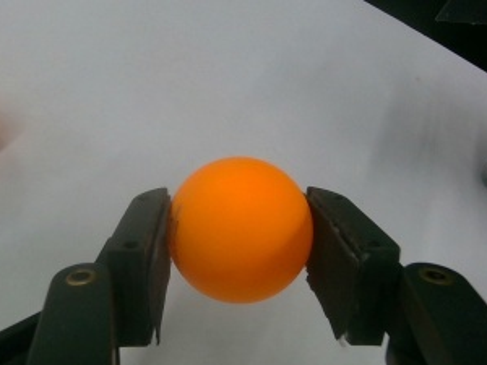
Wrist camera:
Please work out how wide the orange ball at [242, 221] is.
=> Roughly 33 mm
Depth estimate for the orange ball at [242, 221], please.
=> Roughly 74 mm
